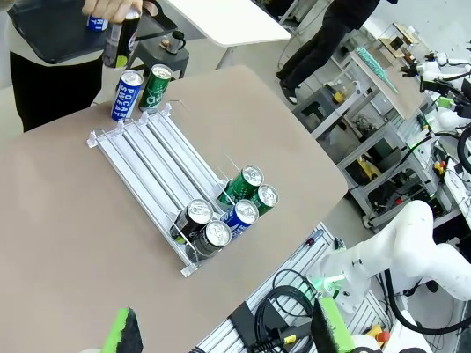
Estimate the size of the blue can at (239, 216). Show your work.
Actual size ≈ 6.4 cm
Edge pixels: (229, 225), (254, 205)
Size in pixels = √((254 - 229)² + (225 - 205)²) = 32 px
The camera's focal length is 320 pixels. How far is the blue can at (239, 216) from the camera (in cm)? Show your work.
Depth = focal length · actual size / size in pixels = 320 · 6.4 / 32 = 64.0 cm
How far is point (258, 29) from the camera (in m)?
1.304
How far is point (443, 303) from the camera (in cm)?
252.7
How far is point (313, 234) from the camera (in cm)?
105.2
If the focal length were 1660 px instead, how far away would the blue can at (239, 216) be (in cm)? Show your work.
Depth = focal length · actual size / size in pixels = 1660 · 6.4 / 32 = 332.0 cm
